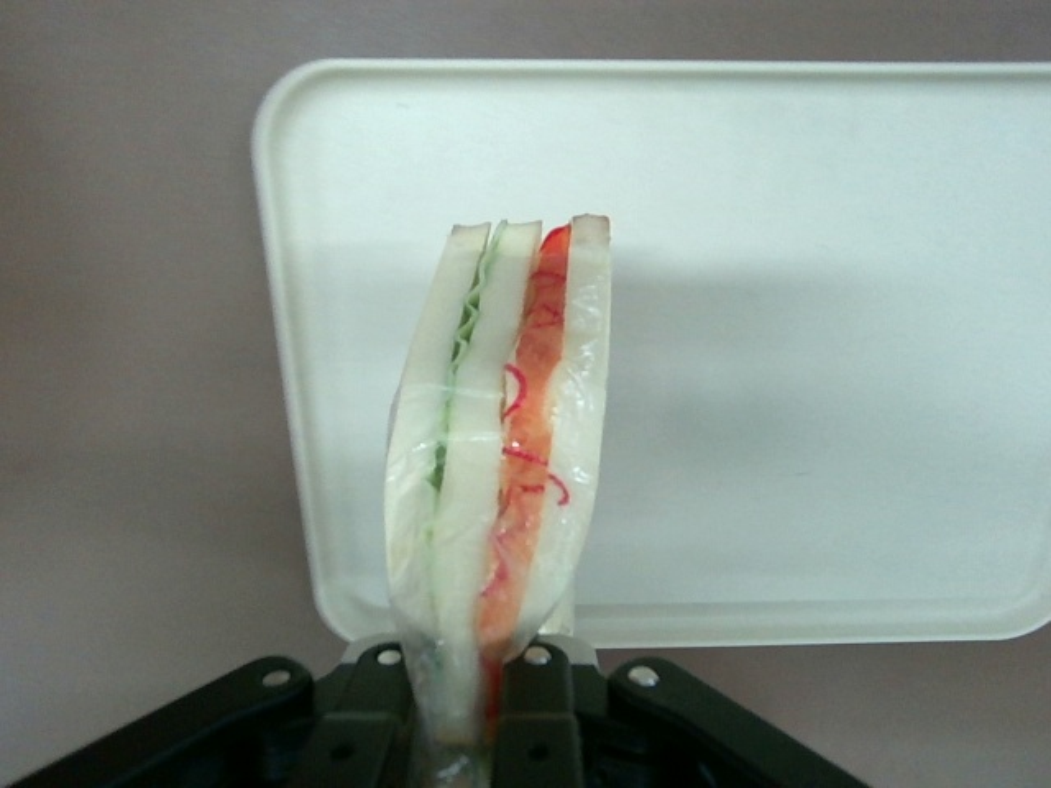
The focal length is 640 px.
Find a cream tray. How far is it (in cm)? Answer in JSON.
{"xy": [789, 329], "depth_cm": 27.9}
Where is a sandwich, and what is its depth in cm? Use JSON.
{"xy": [501, 476], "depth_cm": 13.8}
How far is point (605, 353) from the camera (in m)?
0.152
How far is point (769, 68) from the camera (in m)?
0.241
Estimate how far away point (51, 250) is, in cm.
26.2
